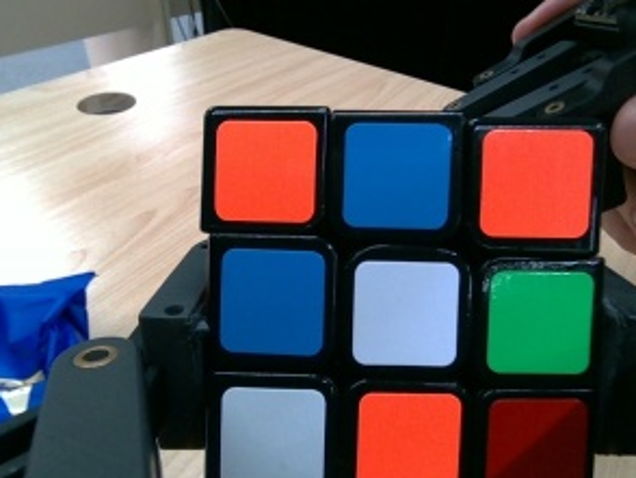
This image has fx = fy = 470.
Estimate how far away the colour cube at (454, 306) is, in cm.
7.2
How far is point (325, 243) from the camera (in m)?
0.07
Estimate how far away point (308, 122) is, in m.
0.07
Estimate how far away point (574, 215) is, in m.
0.07
